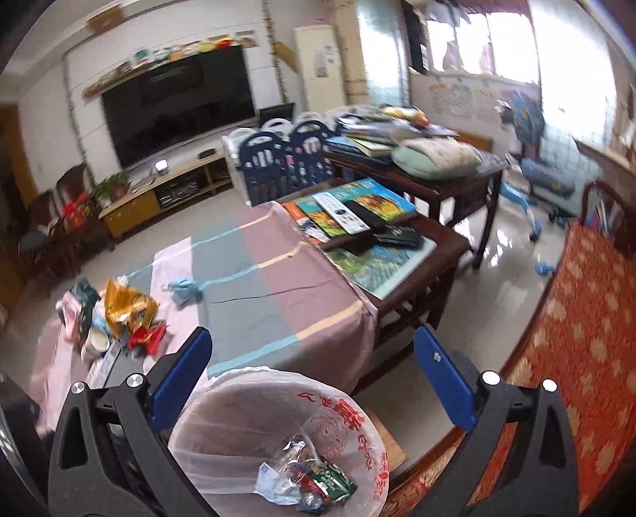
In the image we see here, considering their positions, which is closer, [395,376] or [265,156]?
[395,376]

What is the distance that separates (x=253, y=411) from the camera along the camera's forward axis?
31.9 centimetres

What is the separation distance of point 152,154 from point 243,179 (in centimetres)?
145.7

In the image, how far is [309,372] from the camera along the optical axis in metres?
0.35

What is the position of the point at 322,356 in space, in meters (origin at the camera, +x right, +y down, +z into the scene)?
(0.011, 0.151, 0.354)

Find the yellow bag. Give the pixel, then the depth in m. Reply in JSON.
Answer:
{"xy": [127, 304], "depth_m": 0.390}

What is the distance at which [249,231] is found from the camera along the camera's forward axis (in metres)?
0.65

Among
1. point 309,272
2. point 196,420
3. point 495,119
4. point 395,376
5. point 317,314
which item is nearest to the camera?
point 196,420

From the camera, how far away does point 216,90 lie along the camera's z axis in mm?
2074

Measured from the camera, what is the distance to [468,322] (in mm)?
801

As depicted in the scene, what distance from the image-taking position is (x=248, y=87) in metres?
2.22

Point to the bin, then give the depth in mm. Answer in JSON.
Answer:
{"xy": [223, 397], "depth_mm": 290}

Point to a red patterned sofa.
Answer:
(576, 318)

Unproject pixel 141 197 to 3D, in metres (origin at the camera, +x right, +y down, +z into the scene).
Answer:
(-1.687, -0.587, 1.883)

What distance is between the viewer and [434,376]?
8.6cm

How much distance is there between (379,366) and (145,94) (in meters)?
3.02

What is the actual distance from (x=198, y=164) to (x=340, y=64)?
6.427 ft

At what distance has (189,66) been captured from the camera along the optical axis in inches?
68.75

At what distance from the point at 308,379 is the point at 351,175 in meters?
0.74

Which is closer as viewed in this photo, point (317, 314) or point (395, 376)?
point (317, 314)
